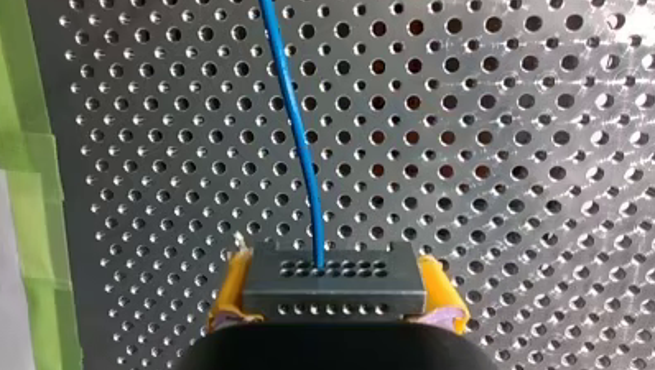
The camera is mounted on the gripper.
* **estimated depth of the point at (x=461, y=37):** 27 centimetres
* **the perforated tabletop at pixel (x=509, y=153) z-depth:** 28 centimetres
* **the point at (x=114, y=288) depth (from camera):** 35 centimetres
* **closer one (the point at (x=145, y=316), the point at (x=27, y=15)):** the point at (x=27, y=15)
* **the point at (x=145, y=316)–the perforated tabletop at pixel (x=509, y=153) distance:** 27 centimetres
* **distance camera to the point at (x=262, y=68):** 29 centimetres
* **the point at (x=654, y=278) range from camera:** 29 centimetres
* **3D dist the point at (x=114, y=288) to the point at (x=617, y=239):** 33 centimetres
